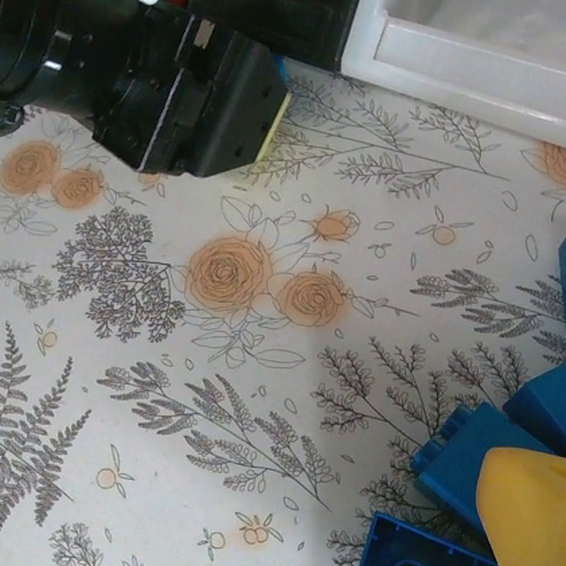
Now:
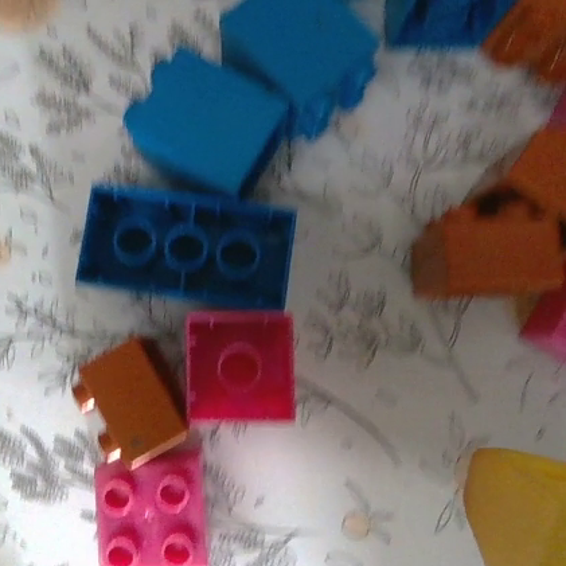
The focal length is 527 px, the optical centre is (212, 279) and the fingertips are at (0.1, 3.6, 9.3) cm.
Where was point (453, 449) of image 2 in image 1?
out of view
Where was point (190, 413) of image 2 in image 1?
out of view
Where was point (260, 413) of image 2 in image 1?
out of view
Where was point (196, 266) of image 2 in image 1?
out of view
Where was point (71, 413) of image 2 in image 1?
out of view
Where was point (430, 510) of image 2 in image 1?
out of view
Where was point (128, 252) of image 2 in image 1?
out of view
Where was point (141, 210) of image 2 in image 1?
[422, 547]
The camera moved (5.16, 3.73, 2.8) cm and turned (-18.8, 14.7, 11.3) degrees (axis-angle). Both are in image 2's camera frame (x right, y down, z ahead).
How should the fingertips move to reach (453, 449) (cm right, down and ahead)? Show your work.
In image 1: out of view, so can't triangulate
Depth by eye ≈ 16.9 cm
Right of the camera = (x − centre x) × depth / focal length = (453 − 212) × 16.9 / 527 = 7.7 cm
Down from the camera = (y − centre y) × depth / focal length = (449 − 279) × 16.9 / 527 = 5.5 cm
Offset = (right, down, depth) − fingertips = (7.7, 5.5, 16.9) − (0.1, 3.6, 9.3) = (7.6, 1.9, 7.6) cm
Between the fingers? no
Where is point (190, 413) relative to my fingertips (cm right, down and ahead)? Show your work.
In image 1: out of view, so can't triangulate
Depth by eye ≈ 14.9 cm
Right of the camera = (x − centre x) × depth / focal length = (190 − 212) × 14.9 / 527 = -0.6 cm
Down from the camera = (y − centre y) × depth / focal length = (413 − 279) × 14.9 / 527 = 3.8 cm
Offset = (right, down, depth) − fingertips = (-0.6, 3.8, 14.9) − (0.1, 3.6, 9.3) = (-0.7, 0.2, 5.6) cm
Between the fingers? no
